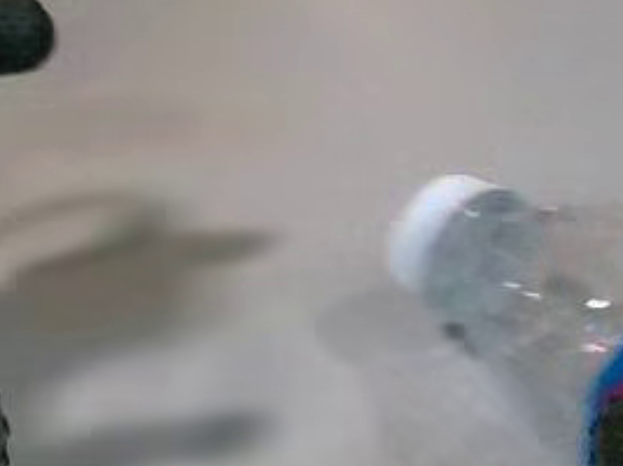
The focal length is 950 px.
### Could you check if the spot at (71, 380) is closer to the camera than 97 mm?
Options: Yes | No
No

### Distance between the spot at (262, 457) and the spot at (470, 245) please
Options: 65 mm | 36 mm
65 mm

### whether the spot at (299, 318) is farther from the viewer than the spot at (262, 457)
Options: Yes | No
Yes

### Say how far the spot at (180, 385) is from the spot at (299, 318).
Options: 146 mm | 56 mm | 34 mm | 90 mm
34 mm

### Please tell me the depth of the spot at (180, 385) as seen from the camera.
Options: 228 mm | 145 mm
228 mm

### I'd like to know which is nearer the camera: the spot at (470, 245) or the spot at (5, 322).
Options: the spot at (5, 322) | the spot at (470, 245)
the spot at (470, 245)

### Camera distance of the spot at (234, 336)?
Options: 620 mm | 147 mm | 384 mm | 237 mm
237 mm

